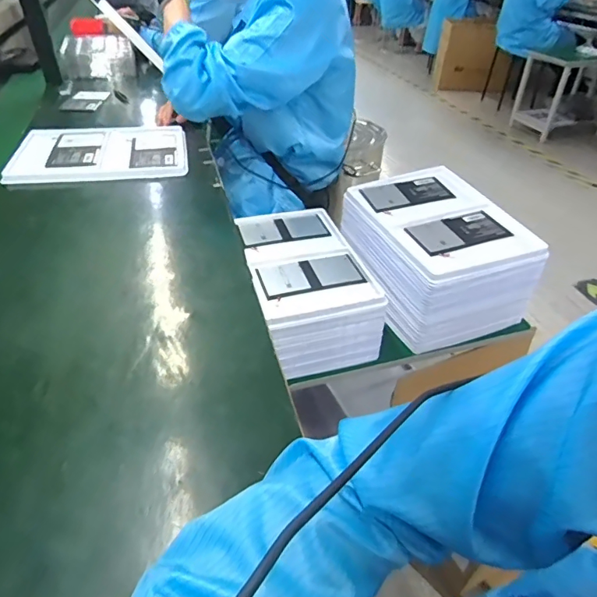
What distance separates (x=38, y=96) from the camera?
1.201m

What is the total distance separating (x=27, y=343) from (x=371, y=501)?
0.400 metres

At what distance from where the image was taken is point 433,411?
11.37 inches

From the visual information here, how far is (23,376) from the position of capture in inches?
17.71

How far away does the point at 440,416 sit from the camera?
10.96 inches

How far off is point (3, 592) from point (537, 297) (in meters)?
1.737

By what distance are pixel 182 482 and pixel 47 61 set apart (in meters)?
1.313

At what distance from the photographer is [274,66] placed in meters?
0.836

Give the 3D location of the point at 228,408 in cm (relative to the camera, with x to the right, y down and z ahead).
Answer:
(-6.9, 10.9, 44.7)

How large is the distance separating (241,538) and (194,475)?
4.40 inches

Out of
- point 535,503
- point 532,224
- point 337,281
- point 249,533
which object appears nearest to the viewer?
point 535,503

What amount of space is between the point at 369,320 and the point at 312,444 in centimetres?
42.3

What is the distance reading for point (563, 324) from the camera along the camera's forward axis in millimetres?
1617

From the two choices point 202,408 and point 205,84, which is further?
point 205,84

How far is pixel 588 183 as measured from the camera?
2464 mm

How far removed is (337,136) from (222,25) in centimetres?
74.4

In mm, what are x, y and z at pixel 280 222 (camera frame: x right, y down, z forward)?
(-37, -155, 922)

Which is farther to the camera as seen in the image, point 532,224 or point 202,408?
point 532,224

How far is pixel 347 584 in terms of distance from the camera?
0.293 metres

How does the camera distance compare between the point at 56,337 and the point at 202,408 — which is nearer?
the point at 202,408

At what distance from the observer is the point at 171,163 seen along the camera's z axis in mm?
890

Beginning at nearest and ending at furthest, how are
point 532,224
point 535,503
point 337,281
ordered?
point 535,503 < point 337,281 < point 532,224

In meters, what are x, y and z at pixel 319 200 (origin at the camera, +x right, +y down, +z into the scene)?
(0.060, -0.276, 1.278)
